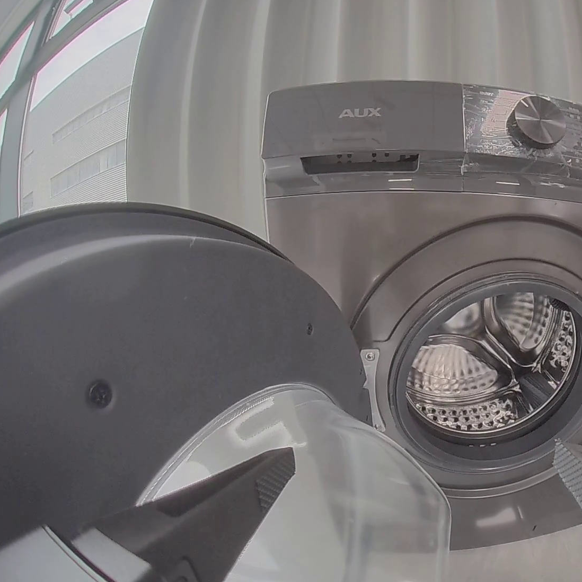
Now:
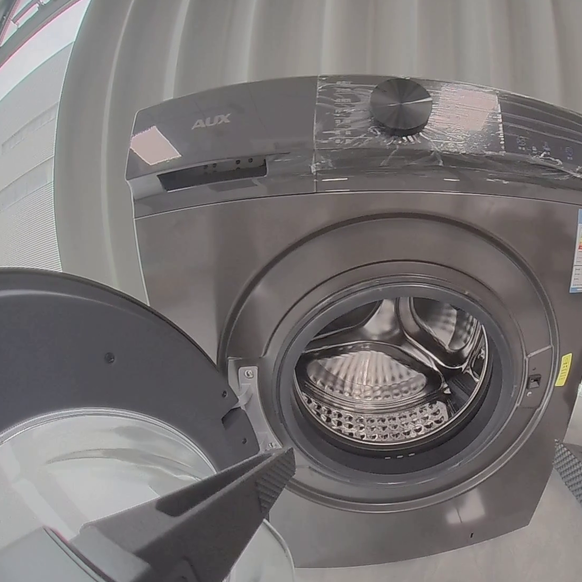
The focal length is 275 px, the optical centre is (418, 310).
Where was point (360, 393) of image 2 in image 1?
[438, 387]
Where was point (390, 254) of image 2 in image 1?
[519, 252]
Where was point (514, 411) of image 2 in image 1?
out of view
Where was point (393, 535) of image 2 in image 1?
[464, 522]
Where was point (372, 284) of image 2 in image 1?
[500, 279]
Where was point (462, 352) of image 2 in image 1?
[534, 351]
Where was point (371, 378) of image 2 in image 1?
[448, 371]
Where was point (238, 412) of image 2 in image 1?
[366, 392]
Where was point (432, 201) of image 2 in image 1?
[558, 208]
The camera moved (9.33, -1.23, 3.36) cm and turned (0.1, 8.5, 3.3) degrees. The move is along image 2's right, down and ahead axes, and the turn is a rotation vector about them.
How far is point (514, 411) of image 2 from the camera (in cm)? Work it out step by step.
Match in image 1: out of view, so can't triangulate
Estimated depth ~ 39.0 cm
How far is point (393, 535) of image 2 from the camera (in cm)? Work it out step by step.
Match in image 1: (464, 522)
Lens distortion: too large to triangulate
Estimated depth ~ 43.0 cm
